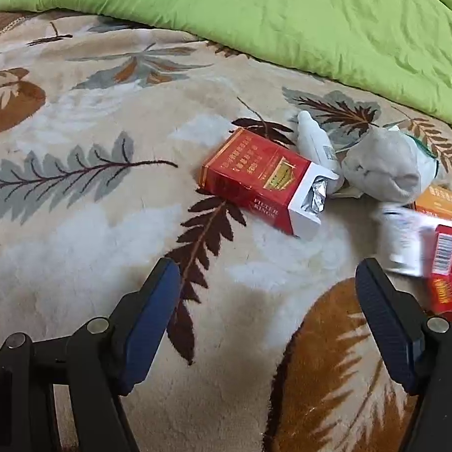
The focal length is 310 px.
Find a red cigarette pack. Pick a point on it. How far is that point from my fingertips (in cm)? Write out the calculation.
Where the fingertips would meet: at (268, 262), depth: about 13.1 cm
Red cigarette pack: at (261, 181), depth: about 20.6 cm
Ahead = object depth - fingertip depth = 20.6 - 13.1 = 7.5 cm
Right of the fingertips: about -0.5 cm
Down from the fingertips: about -3.5 cm
Distance = sqrt(ahead^2 + right^2 + down^2) = sqrt(7.5^2 + (-0.5)^2 + (-3.5)^2) = 8.3 cm
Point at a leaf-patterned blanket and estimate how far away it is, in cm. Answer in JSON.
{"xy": [69, 128], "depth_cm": 21.2}
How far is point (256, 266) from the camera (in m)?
0.180
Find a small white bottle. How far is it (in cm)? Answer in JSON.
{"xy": [315, 144], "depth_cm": 25.7}
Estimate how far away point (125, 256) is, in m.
0.154
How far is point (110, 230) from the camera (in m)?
0.162
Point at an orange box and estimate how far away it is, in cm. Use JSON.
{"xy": [441, 201], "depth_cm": 25.5}
